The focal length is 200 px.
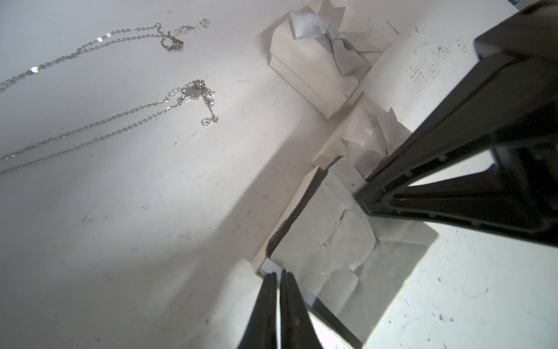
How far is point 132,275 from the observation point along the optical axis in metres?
0.119

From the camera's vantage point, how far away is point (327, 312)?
0.333 ft

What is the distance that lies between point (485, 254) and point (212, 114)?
261mm

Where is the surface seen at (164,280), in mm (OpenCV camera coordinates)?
(-70, 64, 122)

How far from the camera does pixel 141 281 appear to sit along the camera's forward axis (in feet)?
0.391

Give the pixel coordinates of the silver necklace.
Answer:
(193,92)

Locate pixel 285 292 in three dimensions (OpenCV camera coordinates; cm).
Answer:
(0.3, 4.7, 8.1)

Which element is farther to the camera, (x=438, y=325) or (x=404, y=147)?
(x=438, y=325)

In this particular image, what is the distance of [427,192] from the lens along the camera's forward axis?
103mm

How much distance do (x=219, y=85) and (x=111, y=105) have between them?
0.078 metres

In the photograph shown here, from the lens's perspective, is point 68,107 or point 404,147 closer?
point 404,147

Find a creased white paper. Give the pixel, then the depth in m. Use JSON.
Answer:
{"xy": [332, 241], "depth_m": 0.105}

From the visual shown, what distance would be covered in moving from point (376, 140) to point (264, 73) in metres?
0.109

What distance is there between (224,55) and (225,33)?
23 mm

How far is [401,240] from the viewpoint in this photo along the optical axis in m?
0.108

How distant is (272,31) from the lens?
0.616 ft

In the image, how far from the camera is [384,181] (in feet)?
0.318

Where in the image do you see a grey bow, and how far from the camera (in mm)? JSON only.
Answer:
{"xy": [348, 57], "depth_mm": 142}

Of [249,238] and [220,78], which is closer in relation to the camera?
[249,238]

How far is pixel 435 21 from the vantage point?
24.4 cm
